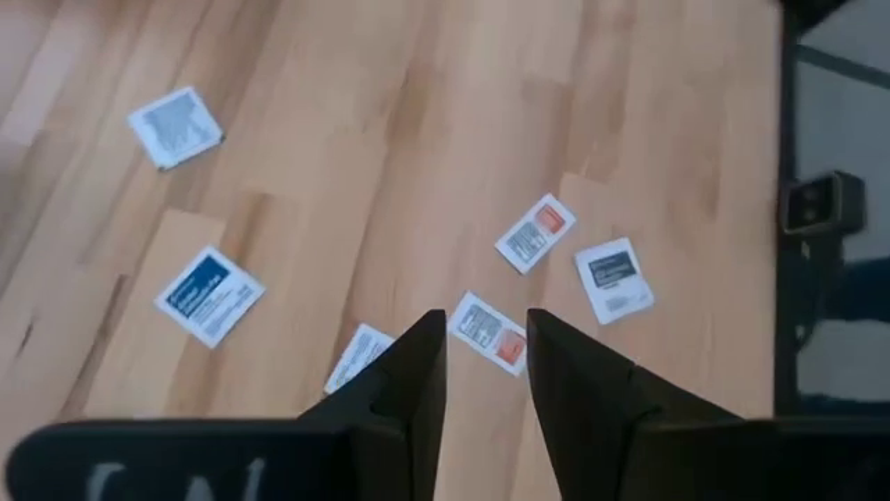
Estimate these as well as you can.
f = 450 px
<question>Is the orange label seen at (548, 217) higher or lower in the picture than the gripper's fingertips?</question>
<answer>In the picture, the orange label seen at (548, 217) appears higher than the gripper's fingertips.</answer>
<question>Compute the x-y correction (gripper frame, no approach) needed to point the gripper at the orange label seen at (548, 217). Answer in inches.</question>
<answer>The sideways and vertical offset from the gripper's axis to the orange label seen at (548, 217) is 2.6 inches right and 1.5 inches down.</answer>
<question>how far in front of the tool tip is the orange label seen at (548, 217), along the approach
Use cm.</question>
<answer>I'd say 24.2 centimeters.</answer>
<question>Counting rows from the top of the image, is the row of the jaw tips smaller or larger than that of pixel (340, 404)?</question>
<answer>The row number is smaller for the jaw tips.</answer>
